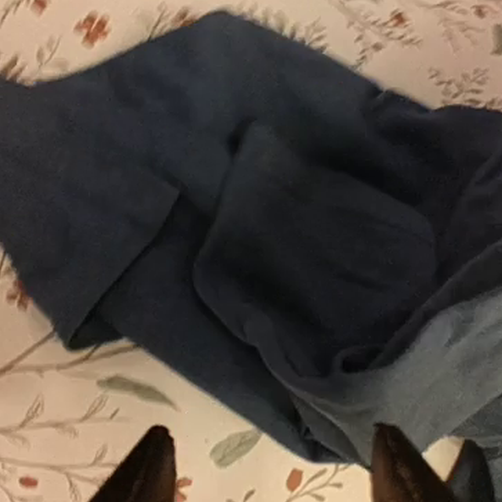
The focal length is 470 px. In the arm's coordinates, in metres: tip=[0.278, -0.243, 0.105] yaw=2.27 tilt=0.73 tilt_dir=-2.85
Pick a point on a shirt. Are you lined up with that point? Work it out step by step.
Shirt: pixel (304, 242)
Where the gripper would land if lowered vertically: (198, 384)
Error right in the image: about 0.042 m
Error up in the image: about 0.058 m
Image right, in the arm's axes = (cos(yaw), sin(yaw)) = (cos(2.27), sin(2.27)) = (-0.644, 0.765)
Image up, in the arm's axes = (-sin(yaw), cos(yaw)) = (-0.765, -0.644)
Move = error right * image right + error up * image up = 0.042 * (-0.644, 0.765) + 0.058 * (-0.765, -0.644) = (-0.071, -0.005) m
Target = tip + move = (0.278, -0.243) + (-0.071, -0.005) = (0.207, -0.248) m
Length of the move = sqrt((-0.071)^2 + (-0.005)^2) = 0.071 m
Lined up (within 0.02 m)? 0.071 >= 0.02, so no
